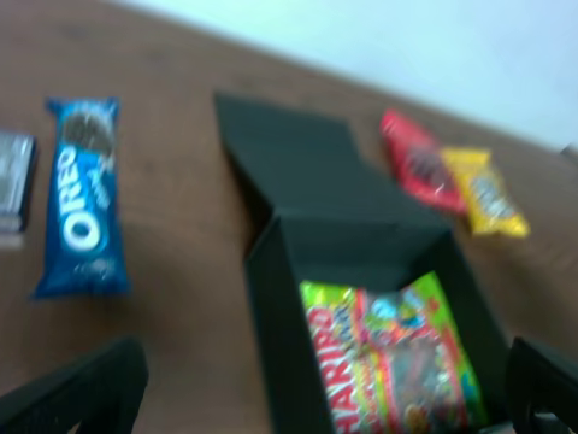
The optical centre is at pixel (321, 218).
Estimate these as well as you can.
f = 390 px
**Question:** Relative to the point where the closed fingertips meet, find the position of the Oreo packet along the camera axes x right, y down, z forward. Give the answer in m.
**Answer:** -0.154, 0.001, 0.159

